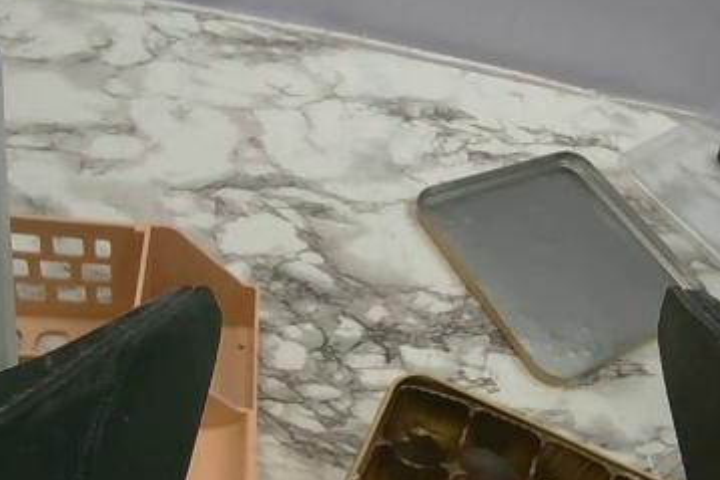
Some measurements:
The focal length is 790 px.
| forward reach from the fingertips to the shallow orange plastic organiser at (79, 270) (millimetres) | 169 |
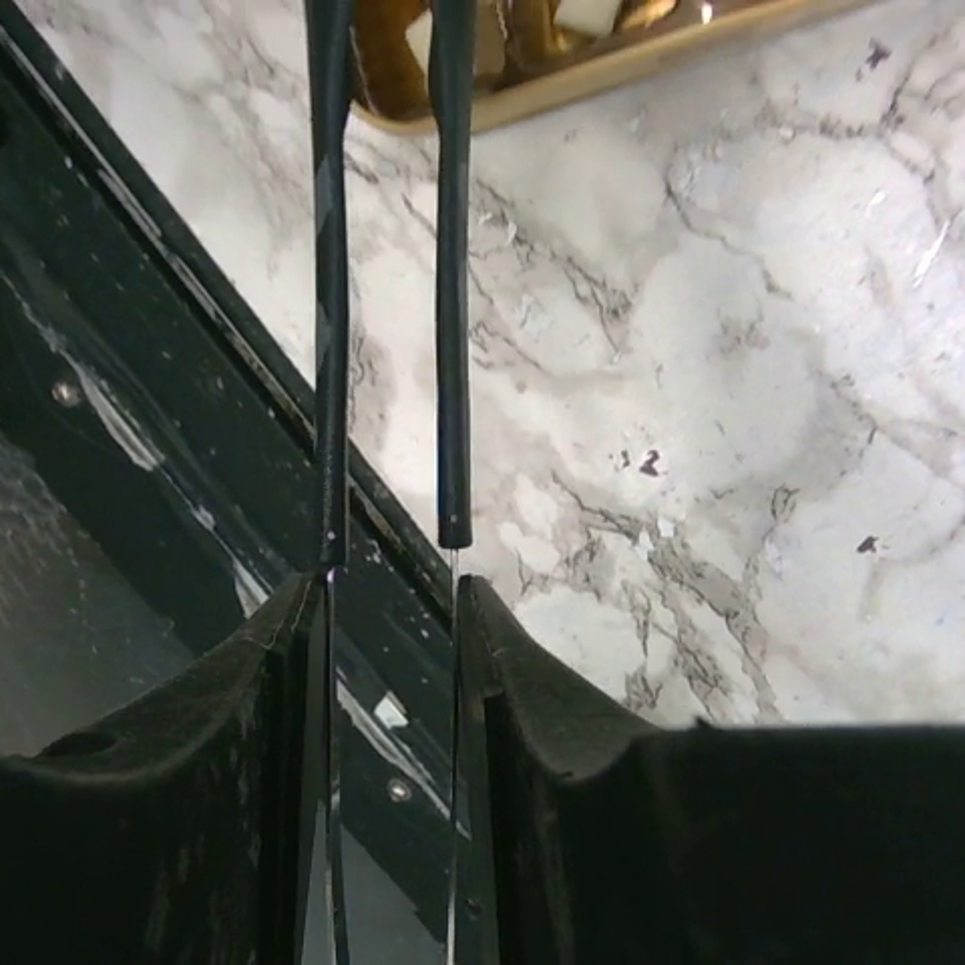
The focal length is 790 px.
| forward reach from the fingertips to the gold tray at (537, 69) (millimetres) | 123 |
